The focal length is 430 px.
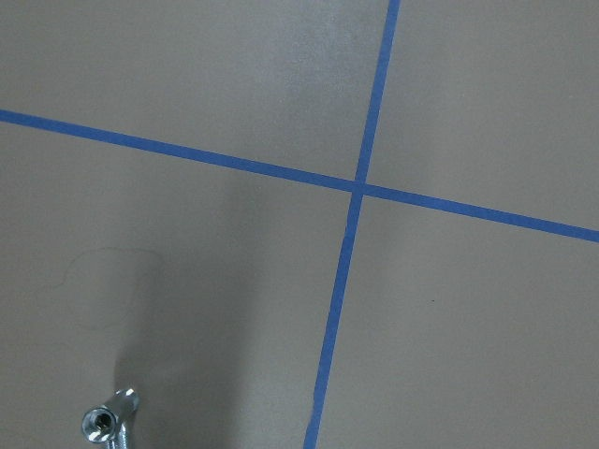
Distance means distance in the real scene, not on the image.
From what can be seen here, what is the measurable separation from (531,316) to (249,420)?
25.9 centimetres

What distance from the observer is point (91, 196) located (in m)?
0.371

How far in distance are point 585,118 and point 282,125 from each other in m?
0.279

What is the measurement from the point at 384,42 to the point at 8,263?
14.96 inches

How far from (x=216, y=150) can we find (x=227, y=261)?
0.098 m

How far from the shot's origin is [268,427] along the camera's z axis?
36.0 cm

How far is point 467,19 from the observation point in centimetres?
40.0

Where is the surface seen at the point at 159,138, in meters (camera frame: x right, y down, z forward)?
(-0.123, -0.074, 0.378)

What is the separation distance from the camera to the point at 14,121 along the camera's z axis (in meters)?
0.373

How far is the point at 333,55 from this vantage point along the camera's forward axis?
1.284ft

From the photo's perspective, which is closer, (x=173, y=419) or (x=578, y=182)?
(x=173, y=419)

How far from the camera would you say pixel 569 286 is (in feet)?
1.255

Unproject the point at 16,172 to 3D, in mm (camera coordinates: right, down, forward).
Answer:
(-243, -43, 369)

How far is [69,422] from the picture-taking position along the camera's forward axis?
35.4 centimetres

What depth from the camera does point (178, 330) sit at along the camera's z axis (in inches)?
14.33

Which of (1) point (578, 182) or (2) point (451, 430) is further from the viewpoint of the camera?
(1) point (578, 182)

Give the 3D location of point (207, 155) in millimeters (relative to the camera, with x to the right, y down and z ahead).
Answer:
(-81, -59, 378)

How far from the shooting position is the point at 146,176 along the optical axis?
37.4 cm

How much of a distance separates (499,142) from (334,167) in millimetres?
152

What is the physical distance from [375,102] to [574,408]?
1.049 feet
